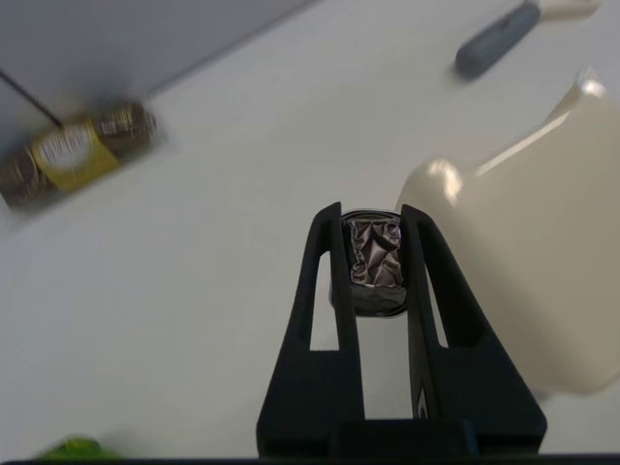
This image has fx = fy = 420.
<question>Estimate the camera's range to pixel (427,146). (in cm)</question>
<answer>30.7</answer>
<question>Estimate the camera's range to pixel (552,181). (in cm)</question>
<answer>18.6</answer>
<question>Estimate the camera's range to pixel (243,361). (in cm)</question>
<answer>26.9</answer>
